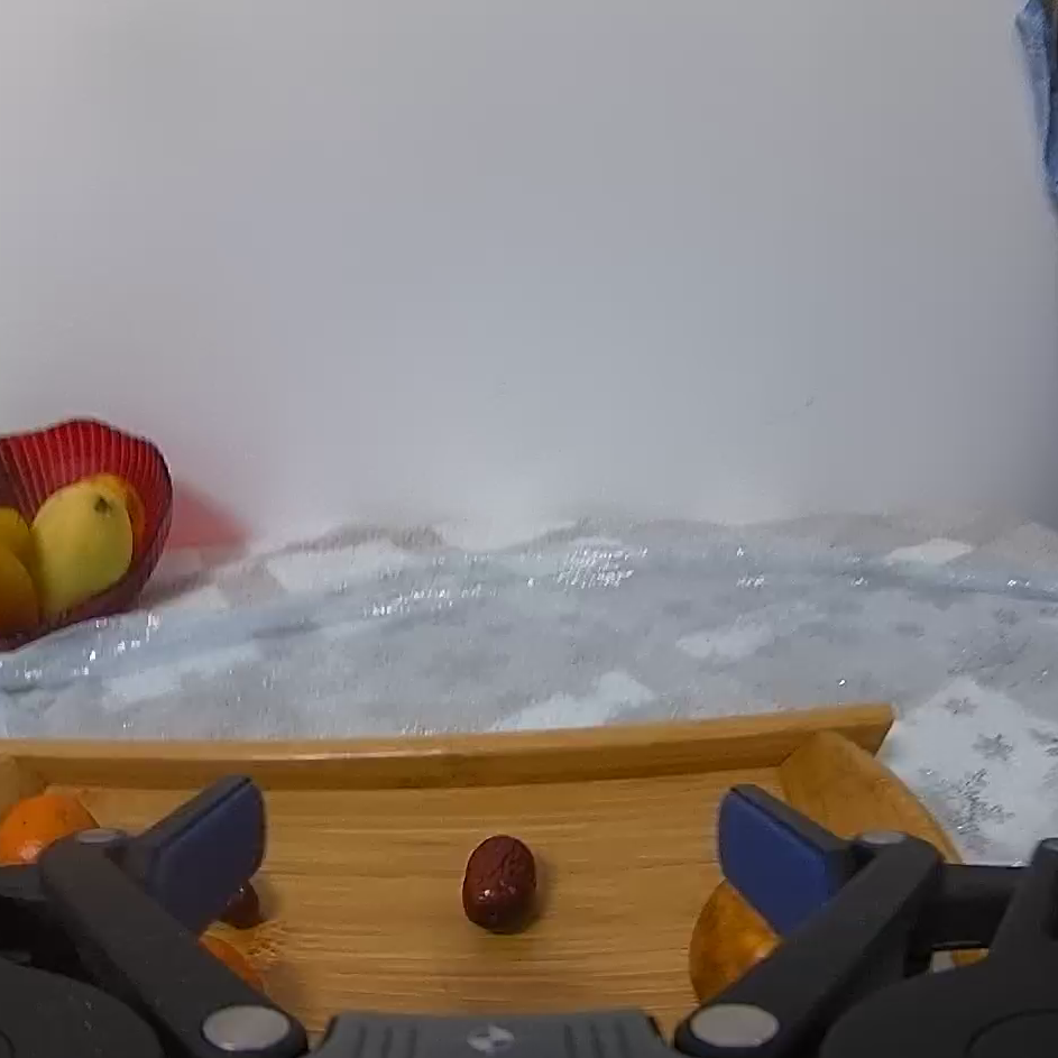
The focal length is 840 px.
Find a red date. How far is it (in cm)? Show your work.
Pixel: (502, 884)
Opposite edges: (461, 884), (539, 884)
Apparent size = 539 - 461 = 78 px
Real size ≈ 2.2 cm
Distance = focal length × real size / apparent size = 840 × 2.2 / 78 = 23.7 cm
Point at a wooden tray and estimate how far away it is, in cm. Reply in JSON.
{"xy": [438, 759], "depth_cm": 28.5}
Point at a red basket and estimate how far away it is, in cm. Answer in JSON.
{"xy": [79, 456], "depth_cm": 58.4}
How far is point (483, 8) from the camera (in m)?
0.476
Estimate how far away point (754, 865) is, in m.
0.115
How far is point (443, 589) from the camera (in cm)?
47.5
